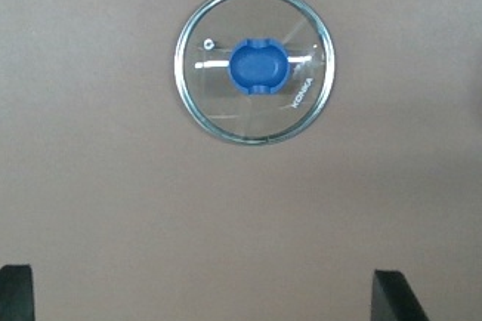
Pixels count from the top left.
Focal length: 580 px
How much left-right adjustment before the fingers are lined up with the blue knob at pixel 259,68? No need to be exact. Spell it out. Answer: three centimetres to the right
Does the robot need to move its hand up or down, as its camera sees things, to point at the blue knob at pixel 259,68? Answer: up
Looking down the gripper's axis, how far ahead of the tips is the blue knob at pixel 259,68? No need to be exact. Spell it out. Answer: forty-two centimetres
